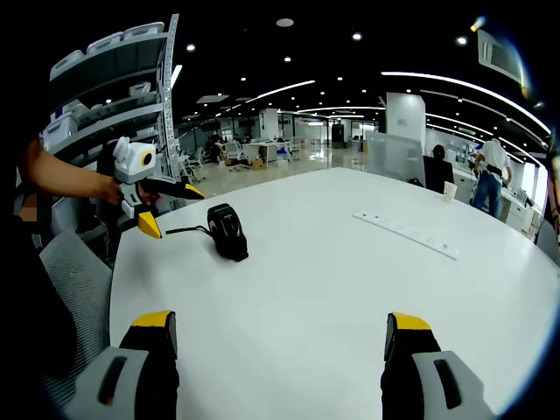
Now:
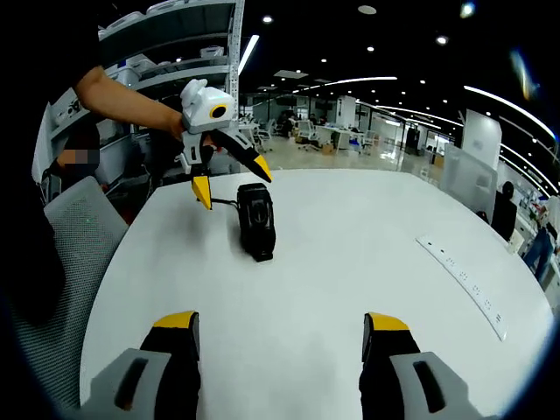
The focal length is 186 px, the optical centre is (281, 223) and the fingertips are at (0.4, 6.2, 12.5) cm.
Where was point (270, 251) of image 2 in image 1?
[245, 251]
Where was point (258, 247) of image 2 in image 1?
[236, 250]
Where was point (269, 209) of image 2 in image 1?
[237, 220]
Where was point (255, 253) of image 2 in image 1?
[234, 256]
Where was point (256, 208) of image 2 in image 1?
[229, 220]
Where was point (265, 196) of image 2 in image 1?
[232, 211]
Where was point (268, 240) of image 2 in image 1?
[241, 243]
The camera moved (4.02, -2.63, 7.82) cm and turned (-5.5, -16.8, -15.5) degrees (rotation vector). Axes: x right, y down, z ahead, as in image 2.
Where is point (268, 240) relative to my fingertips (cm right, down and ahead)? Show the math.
Match in image 1: (241, 243)
Lens distortion: small
Without the rotation = (241, 243) rotated by (5.5, 16.8, 15.5) degrees = (294, 221)
Parallax in x = 294 - 268 = 26 px
Pixels from centre = 294 - 281 = 13 px
Depth = (focal length · move right - pixels from centre · move ahead) / parallax = (186 · 4.02 - 13 · 7.82) / 26 = (747.72 - 101.66) / 26 = 646.06 / 26 = 24.8 cm
Right of the camera ≈ -1.9 cm
Down from the camera ≈ 2.2 cm
From the fingertips = (right, down, depth) - fingertips = (-1.9, 2.2, 24.8) - (0.4, 6.2, 12.5) = (-2.3, -4.0, 12.3) cm
Between the fingers? no
